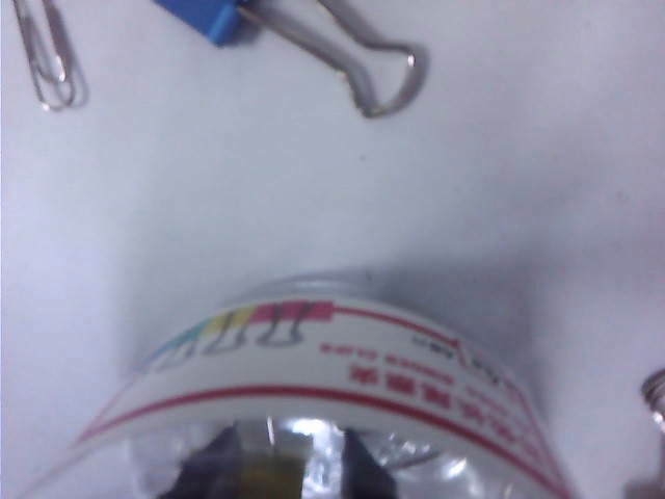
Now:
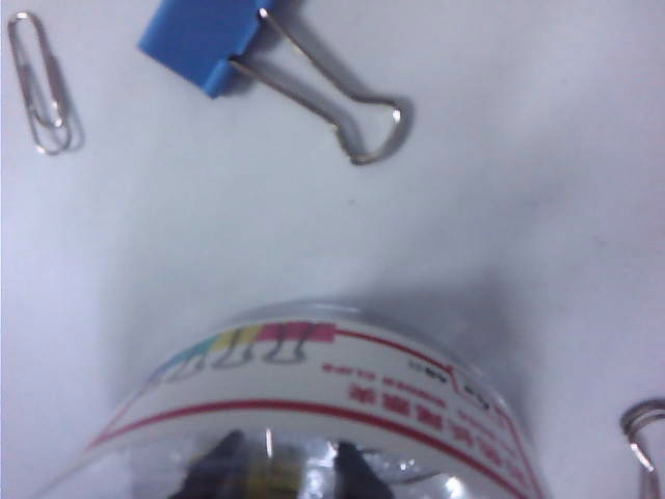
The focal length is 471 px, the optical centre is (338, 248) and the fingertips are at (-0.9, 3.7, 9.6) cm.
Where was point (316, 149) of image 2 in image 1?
[325, 102]
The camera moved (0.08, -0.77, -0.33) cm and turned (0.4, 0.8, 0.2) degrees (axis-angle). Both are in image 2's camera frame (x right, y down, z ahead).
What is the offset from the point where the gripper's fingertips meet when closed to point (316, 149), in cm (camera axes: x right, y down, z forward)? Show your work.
In image 1: (325, 102)
Lens distortion: small
Without the rotation = (325, 102) rotated by (-0.4, -0.8, -0.2) degrees = (318, 106)
Shift in y = 106 - 149 = -43 px
Pixels from centre = 106 - 248 = -142 px
Depth = (focal length × move down - pixels from centre × move ahead) / shift = (471 × (-0.77) - (-142) × (-0.33)) / (-43) = (-362.67 - 46.86) / (-43) = -409.53 / (-43) = 9.5 cm
Right of the camera = (x - centre x) × depth / focal length = (316 - 338) × 9.5 / 471 = -0.4 cm
Down from the camera = (y - centre y) × depth / focal length = (149 - 248) × 9.5 / 471 = -2.0 cm
From the fingertips = (right, down, depth) - fingertips = (-0.4, -2.0, 9.5) - (-0.9, 3.7, 9.6) = (0.5, -5.7, -0.1) cm
Between the fingers? no
